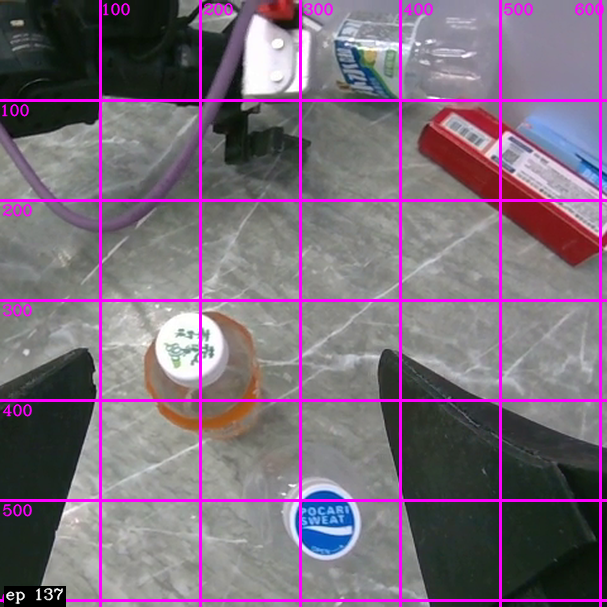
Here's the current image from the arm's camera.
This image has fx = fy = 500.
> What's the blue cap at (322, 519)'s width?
3.3 cm
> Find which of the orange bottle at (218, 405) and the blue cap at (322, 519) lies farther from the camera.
the orange bottle
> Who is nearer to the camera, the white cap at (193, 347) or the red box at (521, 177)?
the white cap
